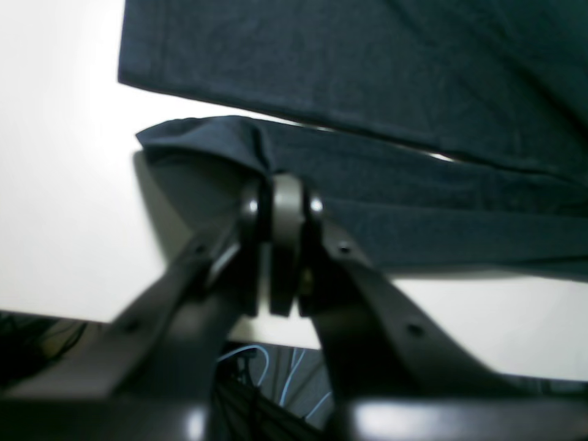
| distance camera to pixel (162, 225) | 14.7 centimeters. |
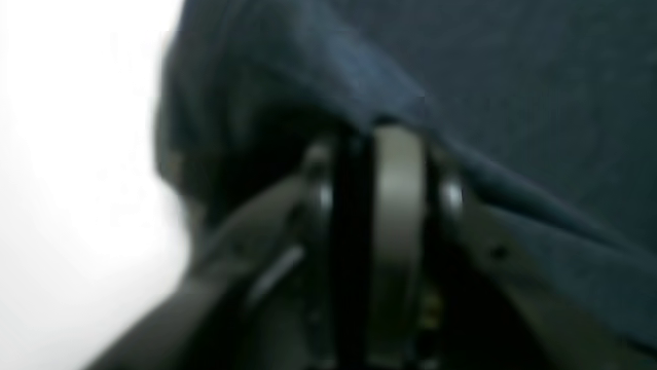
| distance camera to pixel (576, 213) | 20.6 centimeters. |
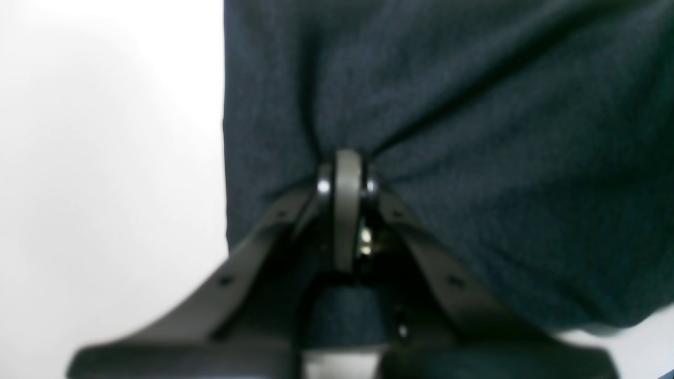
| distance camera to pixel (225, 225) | 12.5 centimeters. |
